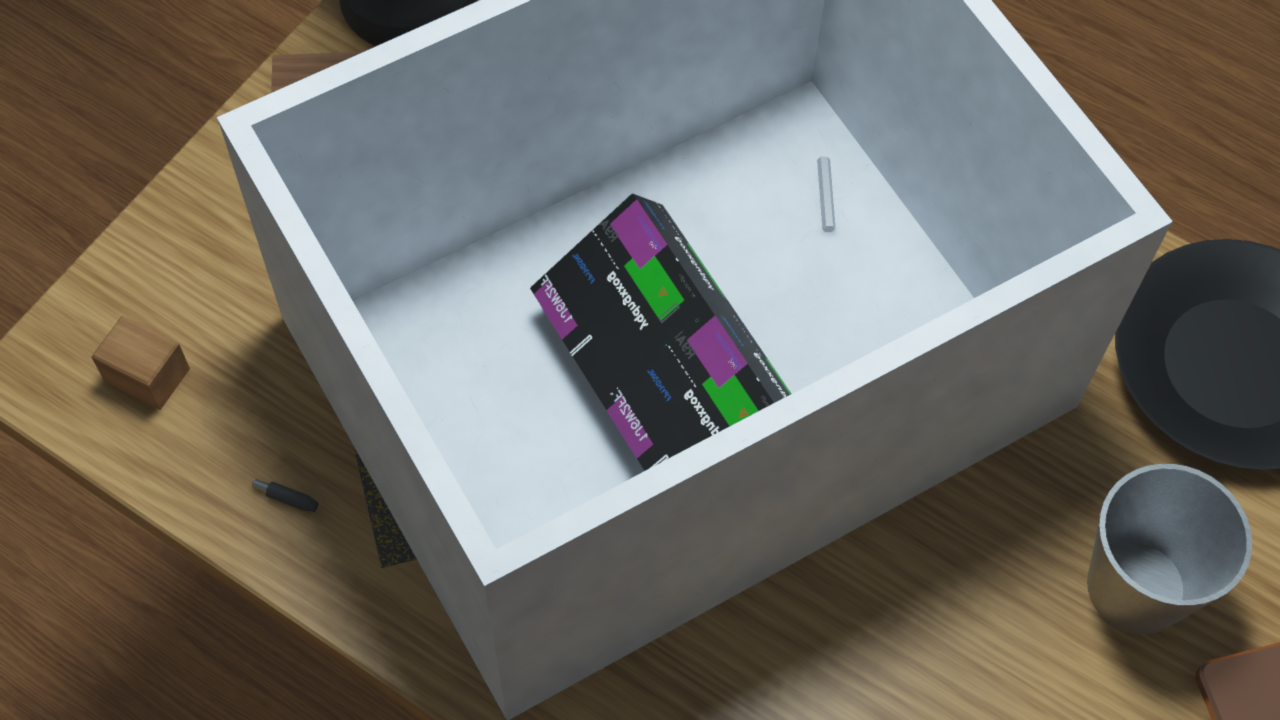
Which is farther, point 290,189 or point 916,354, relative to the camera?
point 290,189

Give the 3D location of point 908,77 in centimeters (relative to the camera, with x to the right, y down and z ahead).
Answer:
(16.2, -17.1, 113.2)

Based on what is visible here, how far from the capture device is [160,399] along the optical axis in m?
1.14

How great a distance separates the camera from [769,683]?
107.8 cm

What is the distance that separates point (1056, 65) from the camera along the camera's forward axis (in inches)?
83.58

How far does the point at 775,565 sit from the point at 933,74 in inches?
11.91

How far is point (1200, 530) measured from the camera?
107.6 cm

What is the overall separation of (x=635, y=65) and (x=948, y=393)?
0.29m

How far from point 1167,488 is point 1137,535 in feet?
0.17

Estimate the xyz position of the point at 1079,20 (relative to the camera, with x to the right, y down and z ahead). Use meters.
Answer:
(0.505, -0.390, 2.152)

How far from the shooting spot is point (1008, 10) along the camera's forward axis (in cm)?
215.7

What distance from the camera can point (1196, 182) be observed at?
6.739 feet

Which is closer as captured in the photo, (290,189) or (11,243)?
(290,189)

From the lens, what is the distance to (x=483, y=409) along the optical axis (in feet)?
3.77

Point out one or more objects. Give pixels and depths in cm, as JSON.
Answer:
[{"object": "cup", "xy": [1166, 548], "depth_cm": 110.8}, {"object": "block", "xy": [141, 362], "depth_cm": 112.5}]

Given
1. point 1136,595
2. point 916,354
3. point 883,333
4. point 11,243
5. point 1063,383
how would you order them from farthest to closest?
point 11,243 → point 883,333 → point 1063,383 → point 1136,595 → point 916,354

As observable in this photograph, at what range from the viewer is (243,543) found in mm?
1112

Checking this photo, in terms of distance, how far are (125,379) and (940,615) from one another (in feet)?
1.66
